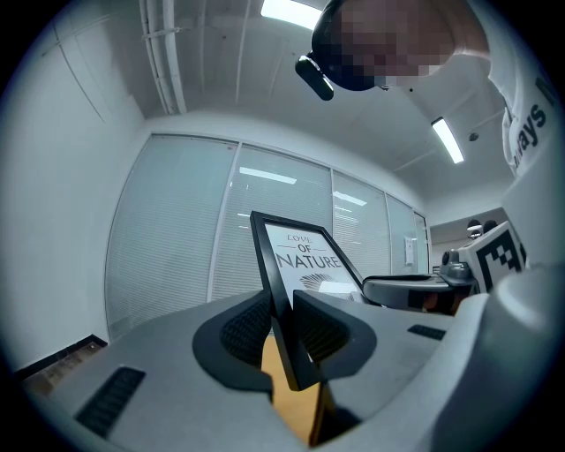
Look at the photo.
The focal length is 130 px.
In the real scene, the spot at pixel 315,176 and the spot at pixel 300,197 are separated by 0.38 meters, point to point.
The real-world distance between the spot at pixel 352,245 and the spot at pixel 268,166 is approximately 1.30 meters.
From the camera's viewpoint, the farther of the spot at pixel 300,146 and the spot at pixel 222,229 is the spot at pixel 300,146.
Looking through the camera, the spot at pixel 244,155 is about 1.27 meters away.
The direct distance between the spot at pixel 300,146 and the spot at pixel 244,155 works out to 0.73 meters.
